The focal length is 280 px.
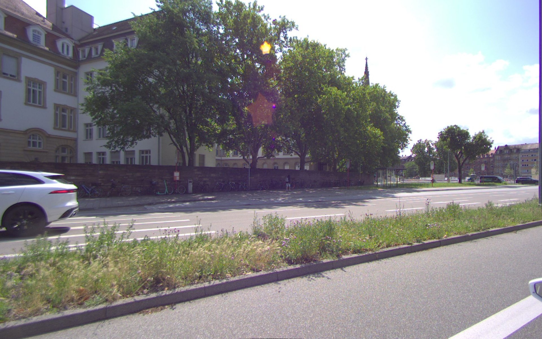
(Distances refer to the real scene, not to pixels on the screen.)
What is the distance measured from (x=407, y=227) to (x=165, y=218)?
296 inches

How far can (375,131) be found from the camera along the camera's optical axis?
3395cm

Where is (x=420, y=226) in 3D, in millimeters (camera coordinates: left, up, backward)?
(-3389, -1220, -6405)

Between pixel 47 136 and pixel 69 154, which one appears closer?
pixel 47 136

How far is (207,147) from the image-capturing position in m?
33.7

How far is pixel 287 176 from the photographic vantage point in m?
28.1

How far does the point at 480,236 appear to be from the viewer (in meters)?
6.55

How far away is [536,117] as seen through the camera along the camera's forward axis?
1224cm

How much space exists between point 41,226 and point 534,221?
14708 millimetres

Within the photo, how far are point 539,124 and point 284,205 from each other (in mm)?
11892

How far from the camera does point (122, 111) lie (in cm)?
1731

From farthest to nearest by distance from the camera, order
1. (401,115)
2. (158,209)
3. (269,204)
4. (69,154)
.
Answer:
(401,115)
(69,154)
(269,204)
(158,209)

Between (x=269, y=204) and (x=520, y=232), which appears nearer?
(x=520, y=232)

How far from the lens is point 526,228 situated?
7.61 meters

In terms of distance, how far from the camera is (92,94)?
1914 centimetres

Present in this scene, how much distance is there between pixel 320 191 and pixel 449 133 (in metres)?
41.6

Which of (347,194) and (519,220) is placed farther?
(347,194)

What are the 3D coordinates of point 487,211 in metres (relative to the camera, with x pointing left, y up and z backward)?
(-6.98, -1.24, -9.03)

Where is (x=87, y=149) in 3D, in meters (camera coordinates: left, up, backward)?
(22.84, 2.67, -34.15)

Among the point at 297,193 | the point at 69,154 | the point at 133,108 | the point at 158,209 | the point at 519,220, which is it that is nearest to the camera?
the point at 519,220

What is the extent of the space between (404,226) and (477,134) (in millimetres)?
57260

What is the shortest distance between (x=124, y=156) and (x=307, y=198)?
23068 mm

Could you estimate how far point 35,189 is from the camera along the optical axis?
7.14 m
